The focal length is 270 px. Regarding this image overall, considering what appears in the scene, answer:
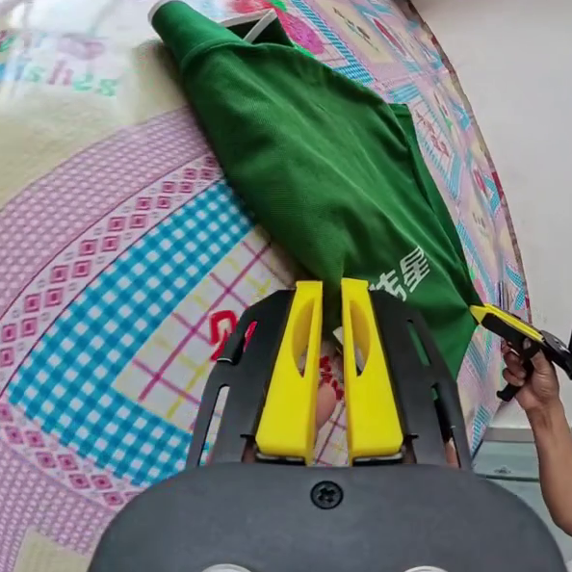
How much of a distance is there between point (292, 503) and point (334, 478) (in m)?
0.010

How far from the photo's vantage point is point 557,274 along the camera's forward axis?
2.272 feet

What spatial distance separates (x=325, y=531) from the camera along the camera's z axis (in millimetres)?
39

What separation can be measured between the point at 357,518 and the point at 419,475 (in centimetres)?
1.6

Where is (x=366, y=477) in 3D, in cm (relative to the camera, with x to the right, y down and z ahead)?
(1.5, 4.0, 4.7)

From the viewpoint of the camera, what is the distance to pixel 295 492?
0.152 feet

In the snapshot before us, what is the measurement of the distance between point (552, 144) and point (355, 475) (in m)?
1.300

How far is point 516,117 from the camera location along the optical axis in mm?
724

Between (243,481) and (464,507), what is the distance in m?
0.047

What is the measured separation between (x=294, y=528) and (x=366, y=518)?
0.56 inches

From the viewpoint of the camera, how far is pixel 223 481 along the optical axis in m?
0.050

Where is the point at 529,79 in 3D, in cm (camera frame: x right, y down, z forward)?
(96.8, -89.9, 62.6)

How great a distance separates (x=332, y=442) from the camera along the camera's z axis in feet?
0.568

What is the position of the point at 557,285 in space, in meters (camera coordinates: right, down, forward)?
(1.023, -0.005, 0.696)

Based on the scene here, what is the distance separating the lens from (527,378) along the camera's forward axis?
26.8 cm

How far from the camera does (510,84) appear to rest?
700 mm

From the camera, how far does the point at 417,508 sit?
0.127 ft
